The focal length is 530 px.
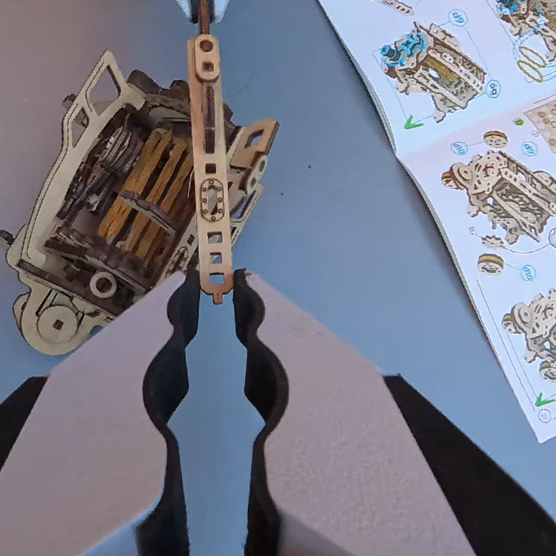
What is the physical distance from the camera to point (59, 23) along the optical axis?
0.813ft

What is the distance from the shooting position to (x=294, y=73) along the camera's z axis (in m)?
0.270

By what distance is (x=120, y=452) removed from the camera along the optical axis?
0.249ft

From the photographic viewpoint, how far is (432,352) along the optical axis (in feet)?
0.833

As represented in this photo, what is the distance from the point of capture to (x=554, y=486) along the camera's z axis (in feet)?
0.829

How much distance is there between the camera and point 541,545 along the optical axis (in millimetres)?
68

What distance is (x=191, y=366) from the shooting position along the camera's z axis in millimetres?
228

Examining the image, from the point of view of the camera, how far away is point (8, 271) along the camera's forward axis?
8.62 inches

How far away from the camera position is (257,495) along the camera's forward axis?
0.072 metres
